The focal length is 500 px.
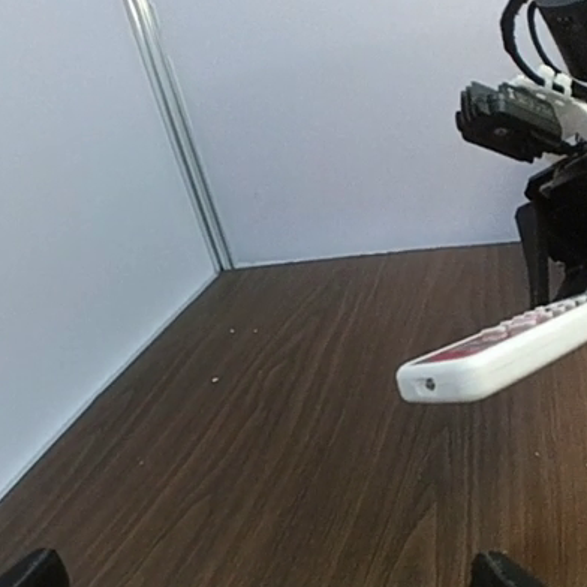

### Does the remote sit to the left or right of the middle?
Right

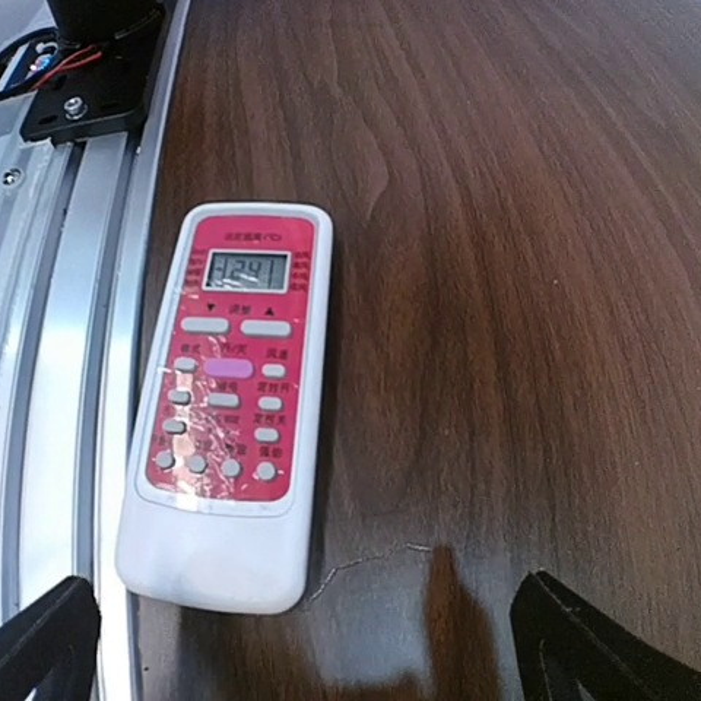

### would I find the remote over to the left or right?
Left

